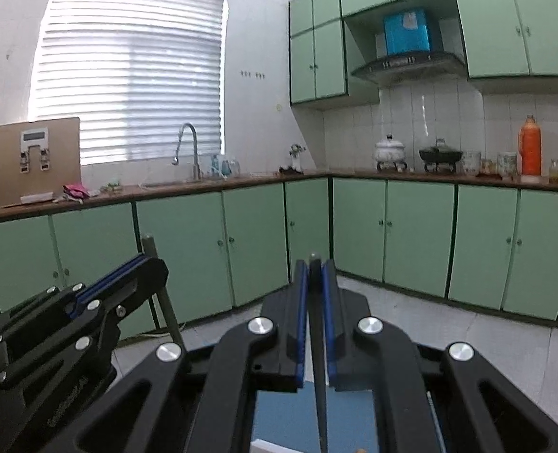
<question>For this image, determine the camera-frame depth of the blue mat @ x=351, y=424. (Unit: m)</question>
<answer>0.39 m</answer>
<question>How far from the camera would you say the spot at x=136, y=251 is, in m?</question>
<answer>1.33 m</answer>
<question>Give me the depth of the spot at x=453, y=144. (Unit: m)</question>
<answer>1.77 m</answer>
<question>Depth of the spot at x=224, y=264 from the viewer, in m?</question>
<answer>1.63 m</answer>
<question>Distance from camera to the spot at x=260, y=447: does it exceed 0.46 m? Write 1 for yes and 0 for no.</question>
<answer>0</answer>
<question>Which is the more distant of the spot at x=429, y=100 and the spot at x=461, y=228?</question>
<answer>the spot at x=429, y=100</answer>
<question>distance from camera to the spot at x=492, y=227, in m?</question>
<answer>1.24 m</answer>
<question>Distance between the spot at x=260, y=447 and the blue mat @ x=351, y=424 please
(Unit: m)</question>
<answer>0.20 m</answer>
